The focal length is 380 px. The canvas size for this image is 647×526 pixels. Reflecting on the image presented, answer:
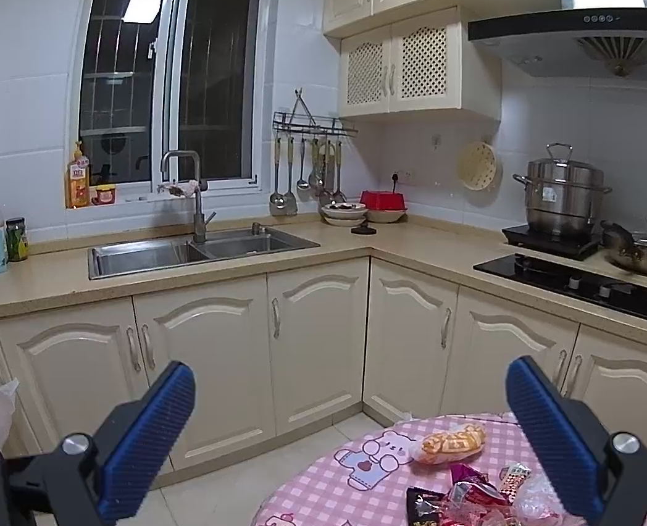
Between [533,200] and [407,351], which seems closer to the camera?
[533,200]

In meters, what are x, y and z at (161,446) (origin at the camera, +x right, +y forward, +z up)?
(-0.047, 0.092, -0.052)

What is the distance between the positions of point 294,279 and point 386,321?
398mm

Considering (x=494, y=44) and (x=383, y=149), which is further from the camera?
(x=383, y=149)

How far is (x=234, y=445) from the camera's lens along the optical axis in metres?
1.27

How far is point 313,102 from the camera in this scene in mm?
1793

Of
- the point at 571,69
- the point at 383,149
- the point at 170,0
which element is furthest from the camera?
the point at 383,149

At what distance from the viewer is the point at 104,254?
4.050 feet

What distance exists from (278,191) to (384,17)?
3.156 feet

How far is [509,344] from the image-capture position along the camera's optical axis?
0.99 metres

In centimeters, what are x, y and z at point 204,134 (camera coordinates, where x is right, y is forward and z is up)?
(-55.6, 162.3, 58.3)

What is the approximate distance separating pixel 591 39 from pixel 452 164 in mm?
966

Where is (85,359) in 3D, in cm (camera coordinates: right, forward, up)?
(-68.3, 90.8, -27.6)

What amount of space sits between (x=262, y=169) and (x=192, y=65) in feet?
2.00

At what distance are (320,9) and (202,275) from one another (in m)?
1.51

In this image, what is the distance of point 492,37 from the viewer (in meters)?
0.94

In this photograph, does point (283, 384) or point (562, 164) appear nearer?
point (562, 164)

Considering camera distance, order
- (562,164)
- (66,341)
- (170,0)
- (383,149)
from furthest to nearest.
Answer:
1. (383,149)
2. (170,0)
3. (562,164)
4. (66,341)

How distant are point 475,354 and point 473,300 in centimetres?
17.7

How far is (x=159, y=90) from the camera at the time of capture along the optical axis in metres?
1.43

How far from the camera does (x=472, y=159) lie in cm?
157.1

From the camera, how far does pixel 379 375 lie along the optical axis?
4.899ft

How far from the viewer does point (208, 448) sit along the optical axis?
4.003 feet
